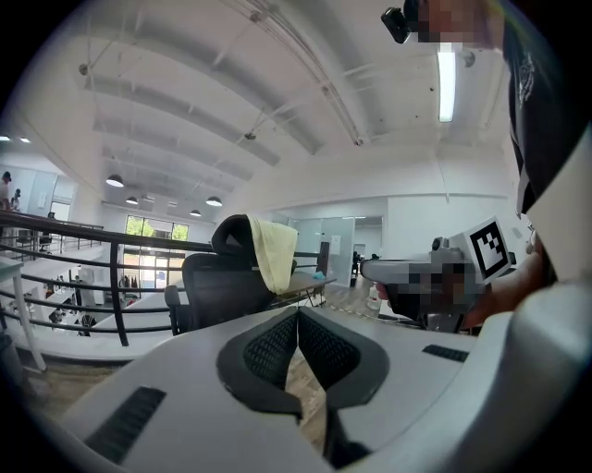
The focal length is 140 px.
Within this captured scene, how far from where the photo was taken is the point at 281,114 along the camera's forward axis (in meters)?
2.233

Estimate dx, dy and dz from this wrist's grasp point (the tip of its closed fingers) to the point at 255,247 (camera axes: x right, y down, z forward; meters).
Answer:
(-0.130, -0.022, 0.301)

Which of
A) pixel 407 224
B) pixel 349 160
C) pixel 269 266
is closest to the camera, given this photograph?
pixel 269 266

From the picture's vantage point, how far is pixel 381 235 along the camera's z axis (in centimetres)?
361.8

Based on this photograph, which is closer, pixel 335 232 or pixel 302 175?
pixel 302 175

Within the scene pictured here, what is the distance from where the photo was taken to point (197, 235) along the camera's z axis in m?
5.652

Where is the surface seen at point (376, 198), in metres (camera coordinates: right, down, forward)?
(1.560, -0.751, 2.439)

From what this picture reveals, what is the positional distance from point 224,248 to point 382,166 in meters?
3.065

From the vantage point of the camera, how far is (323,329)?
0.246ft

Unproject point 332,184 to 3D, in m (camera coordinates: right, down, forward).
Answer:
(0.801, -1.167, 2.934)

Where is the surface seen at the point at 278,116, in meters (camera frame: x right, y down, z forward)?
(-0.345, -2.379, 2.251)

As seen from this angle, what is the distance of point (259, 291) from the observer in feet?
2.039

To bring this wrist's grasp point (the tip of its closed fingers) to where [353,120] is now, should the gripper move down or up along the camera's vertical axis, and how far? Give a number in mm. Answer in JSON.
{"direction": "up", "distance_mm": 2224}

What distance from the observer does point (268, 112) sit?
2.116 m

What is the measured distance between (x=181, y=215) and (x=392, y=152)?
777.5cm

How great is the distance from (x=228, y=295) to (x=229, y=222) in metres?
0.293

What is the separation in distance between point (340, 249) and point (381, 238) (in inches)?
47.85

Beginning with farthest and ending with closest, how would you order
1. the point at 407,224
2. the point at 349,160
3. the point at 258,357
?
the point at 349,160
the point at 407,224
the point at 258,357

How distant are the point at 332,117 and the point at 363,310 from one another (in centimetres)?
388.3

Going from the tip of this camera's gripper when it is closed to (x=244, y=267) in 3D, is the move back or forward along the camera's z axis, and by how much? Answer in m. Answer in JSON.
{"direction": "forward", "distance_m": 0.374}

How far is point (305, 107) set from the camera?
6.645ft

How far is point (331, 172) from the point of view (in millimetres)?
2969

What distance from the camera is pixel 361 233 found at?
13.030ft

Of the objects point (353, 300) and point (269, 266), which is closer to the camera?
point (269, 266)

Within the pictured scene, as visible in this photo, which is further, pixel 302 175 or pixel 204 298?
pixel 302 175

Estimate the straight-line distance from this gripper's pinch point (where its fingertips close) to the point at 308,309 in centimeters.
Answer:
1.1

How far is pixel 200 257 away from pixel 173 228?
713.9 centimetres
